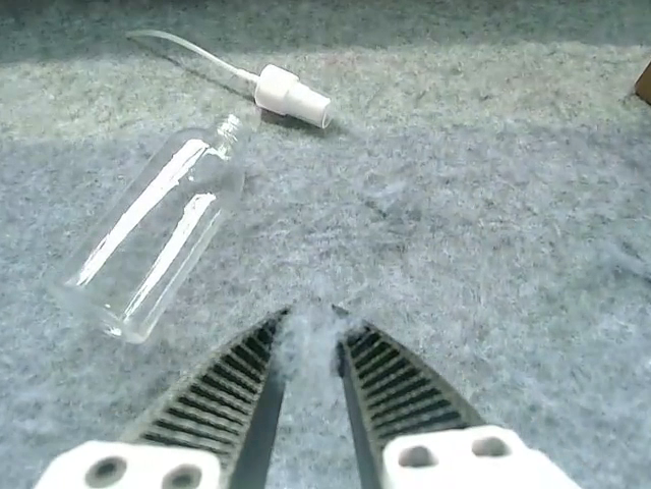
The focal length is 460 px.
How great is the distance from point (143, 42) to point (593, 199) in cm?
28.9

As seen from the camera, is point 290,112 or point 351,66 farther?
point 351,66

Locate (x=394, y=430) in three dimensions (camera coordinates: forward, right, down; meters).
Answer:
(0.089, 0.013, 0.036)

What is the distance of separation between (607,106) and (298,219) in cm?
21.1

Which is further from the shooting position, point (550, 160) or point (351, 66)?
point (351, 66)

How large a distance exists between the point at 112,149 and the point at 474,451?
0.793 ft

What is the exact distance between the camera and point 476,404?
191 mm

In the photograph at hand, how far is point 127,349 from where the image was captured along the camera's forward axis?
196mm

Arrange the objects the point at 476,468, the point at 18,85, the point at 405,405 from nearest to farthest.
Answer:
the point at 476,468 < the point at 405,405 < the point at 18,85

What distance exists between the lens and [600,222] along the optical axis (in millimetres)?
241

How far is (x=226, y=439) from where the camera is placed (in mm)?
86

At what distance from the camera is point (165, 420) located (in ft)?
0.287

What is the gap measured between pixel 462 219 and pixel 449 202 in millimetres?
12

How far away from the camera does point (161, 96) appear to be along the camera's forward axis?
10.85 inches

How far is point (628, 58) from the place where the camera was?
0.314m

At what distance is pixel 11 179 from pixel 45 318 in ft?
0.284

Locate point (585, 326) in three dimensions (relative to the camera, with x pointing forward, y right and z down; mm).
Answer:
(211, 119, 38)

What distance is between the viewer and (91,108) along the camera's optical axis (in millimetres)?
268

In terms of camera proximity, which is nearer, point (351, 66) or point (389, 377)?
point (389, 377)

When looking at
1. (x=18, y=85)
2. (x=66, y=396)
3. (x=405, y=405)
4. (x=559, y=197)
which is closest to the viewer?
(x=405, y=405)

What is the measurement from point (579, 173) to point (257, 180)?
0.179m

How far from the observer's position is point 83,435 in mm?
178

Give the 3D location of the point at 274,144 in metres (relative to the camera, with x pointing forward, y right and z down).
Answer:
(0.260, -0.029, -0.056)
